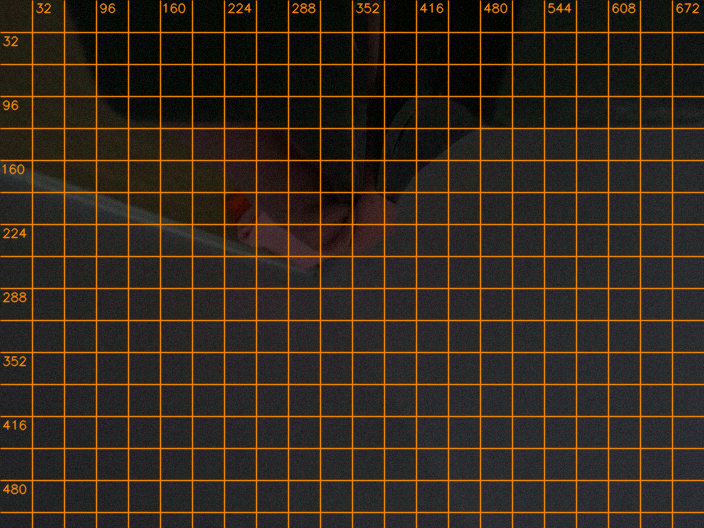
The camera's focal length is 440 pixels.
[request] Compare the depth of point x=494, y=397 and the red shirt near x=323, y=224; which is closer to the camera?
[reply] The red shirt near x=323, y=224 is nearer the lens.
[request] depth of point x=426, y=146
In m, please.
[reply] Looks like 0.087 m.
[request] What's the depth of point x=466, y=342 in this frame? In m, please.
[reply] Estimated at 0.809 m.
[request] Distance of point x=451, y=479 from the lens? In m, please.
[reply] 0.761 m.
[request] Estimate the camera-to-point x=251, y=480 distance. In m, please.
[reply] Looks like 0.506 m.
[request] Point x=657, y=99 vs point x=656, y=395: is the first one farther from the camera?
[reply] No
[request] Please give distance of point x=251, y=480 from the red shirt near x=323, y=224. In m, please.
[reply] Around 0.467 m.
